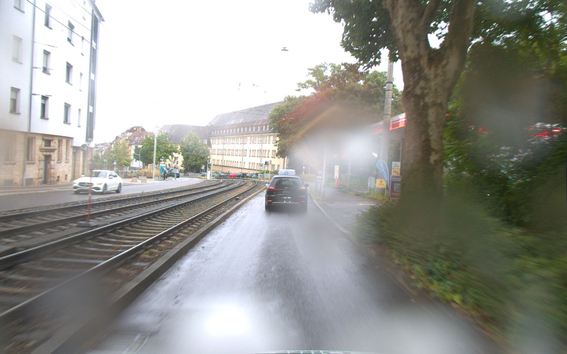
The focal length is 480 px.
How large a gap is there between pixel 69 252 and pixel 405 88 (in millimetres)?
6948

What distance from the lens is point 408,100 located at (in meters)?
9.15

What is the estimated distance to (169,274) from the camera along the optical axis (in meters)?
7.11

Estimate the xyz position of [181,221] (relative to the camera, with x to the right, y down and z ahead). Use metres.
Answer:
(-3.41, 1.44, 15.22)

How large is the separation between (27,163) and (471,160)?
1134 inches

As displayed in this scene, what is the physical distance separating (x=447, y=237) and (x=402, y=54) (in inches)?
170

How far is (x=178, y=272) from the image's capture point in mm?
7232

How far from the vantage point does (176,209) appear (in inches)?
747

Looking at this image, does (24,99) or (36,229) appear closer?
(36,229)

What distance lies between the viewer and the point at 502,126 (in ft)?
41.5

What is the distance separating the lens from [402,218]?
315 inches

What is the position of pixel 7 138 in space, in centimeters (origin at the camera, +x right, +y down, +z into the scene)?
(-1773, -213, 3016)

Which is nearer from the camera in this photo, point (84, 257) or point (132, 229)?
point (84, 257)

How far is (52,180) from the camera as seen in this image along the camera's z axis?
35619 millimetres

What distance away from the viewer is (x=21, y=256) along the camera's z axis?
301 inches

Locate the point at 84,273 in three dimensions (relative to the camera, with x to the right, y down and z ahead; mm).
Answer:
(-2811, 1313, 6591)

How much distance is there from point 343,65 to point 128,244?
1027cm

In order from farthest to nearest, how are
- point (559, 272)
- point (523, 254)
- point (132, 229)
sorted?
point (132, 229)
point (523, 254)
point (559, 272)

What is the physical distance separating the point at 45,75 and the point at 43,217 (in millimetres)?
23244

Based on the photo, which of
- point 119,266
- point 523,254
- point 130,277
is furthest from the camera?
point 119,266

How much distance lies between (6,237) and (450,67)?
9737 millimetres

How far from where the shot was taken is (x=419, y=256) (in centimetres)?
655
